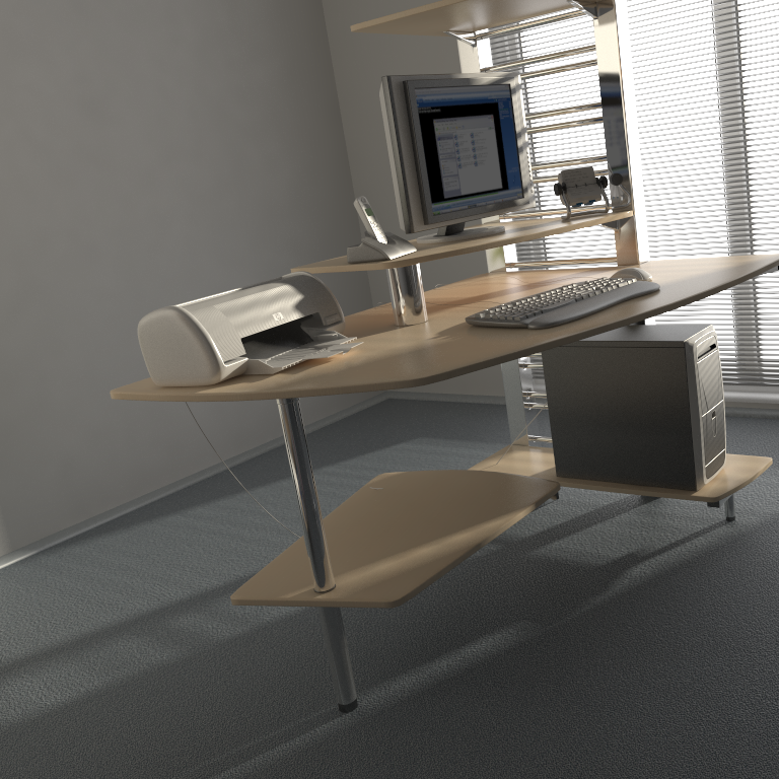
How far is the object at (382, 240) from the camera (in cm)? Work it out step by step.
Edges: (347, 250), (416, 250)
Physical span ≈ 16.6 cm
Span in the image = 416 − 347 = 69 px
Focal length ≈ 900 px
Depth = focal length × physical span ÷ span in the image = 900 × 16.6 ÷ 69 = 216.5 cm
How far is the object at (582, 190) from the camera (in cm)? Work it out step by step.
Edges: (554, 192), (608, 180)
Physical span ≈ 15.7 cm
Span in the image = √((608 − 554)² + (192 − 180)²) = 55 px
Depth = focal length × physical span ÷ span in the image = 900 × 15.7 ÷ 55 = 256.9 cm
